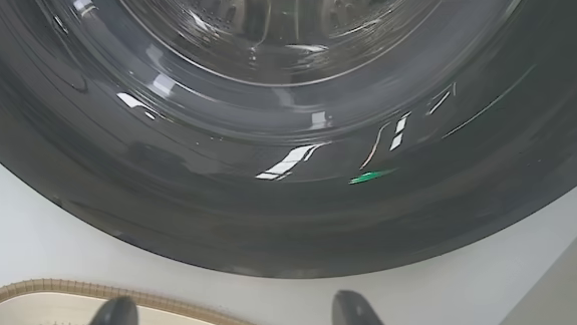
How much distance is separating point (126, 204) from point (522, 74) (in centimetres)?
26.1

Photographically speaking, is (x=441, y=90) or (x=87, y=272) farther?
(x=87, y=272)

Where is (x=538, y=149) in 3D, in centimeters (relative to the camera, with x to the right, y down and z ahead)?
(14.6, -0.6, 30.2)

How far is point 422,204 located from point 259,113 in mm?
128

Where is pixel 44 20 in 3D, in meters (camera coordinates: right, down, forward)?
(-0.152, -0.089, 0.308)

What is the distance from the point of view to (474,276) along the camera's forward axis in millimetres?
413

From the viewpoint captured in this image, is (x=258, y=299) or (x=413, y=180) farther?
(x=258, y=299)

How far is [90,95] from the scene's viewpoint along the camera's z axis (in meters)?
0.321

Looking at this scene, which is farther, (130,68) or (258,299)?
(258,299)

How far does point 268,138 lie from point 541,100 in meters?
0.167

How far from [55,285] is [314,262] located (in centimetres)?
22.8

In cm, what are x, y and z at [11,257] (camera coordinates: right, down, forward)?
(-24.4, 8.4, 41.3)

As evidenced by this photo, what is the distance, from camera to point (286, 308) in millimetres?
441

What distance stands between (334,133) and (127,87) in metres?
0.144

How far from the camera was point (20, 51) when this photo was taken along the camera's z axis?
0.990 feet

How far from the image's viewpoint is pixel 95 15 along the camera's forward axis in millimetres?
326

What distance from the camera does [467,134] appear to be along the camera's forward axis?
31.5 cm

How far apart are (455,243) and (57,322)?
33.9 cm

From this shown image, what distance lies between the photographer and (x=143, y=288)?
1.413 feet

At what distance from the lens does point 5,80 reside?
0.992 ft

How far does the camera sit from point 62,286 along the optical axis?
405mm
